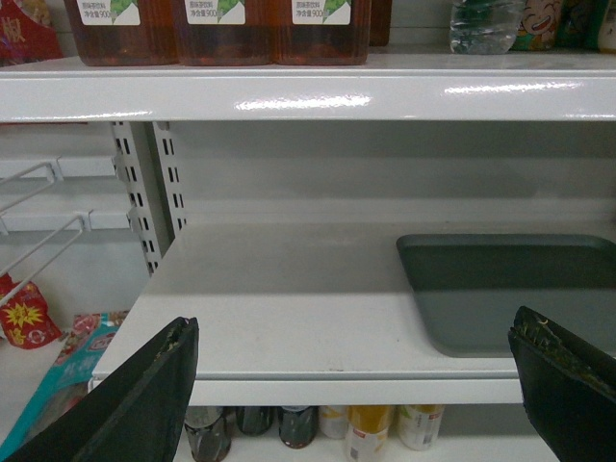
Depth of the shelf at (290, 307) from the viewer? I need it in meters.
Estimated at 0.499m.
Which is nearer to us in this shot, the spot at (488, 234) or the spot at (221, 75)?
The spot at (221, 75) is closer to the camera.
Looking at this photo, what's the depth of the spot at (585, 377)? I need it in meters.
Estimated at 0.076m.
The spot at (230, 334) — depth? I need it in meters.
It's roughly 0.457m from the lens.
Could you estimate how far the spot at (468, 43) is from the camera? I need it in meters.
About 0.391m from the camera.
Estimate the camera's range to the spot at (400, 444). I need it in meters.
About 0.638m.
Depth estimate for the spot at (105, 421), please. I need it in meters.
Around 0.066m.
